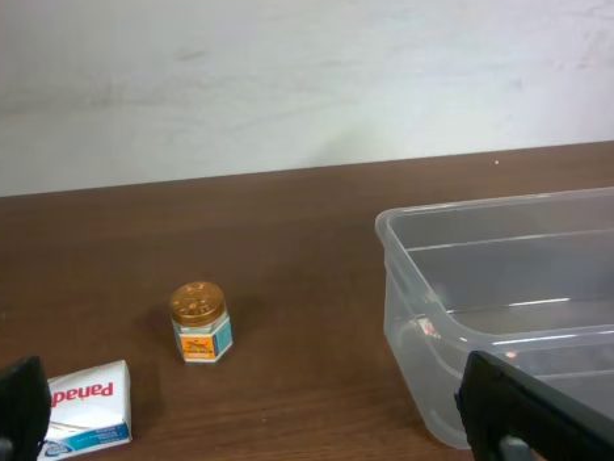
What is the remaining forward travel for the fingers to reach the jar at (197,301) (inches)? Roughly 6.9 inches
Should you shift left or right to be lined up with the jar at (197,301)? Left
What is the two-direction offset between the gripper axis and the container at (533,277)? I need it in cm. Right: 21.2 centimeters, then down: 10.7 centimeters
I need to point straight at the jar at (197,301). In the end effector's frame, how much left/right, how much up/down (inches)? Left: 1.7 inches, then down: 4.2 inches
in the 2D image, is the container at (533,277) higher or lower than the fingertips Higher
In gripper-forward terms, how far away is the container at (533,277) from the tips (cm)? Roughly 20.4 centimeters
